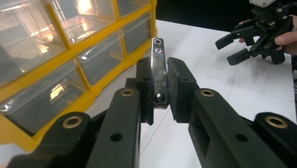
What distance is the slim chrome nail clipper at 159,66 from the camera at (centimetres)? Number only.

12.1

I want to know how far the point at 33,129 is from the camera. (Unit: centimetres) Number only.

23.5

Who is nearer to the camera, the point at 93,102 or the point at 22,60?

point at 22,60

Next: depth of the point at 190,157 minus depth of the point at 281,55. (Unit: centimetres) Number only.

-12.0

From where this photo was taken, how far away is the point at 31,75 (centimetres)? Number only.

20.4

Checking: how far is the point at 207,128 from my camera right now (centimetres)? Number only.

6.4

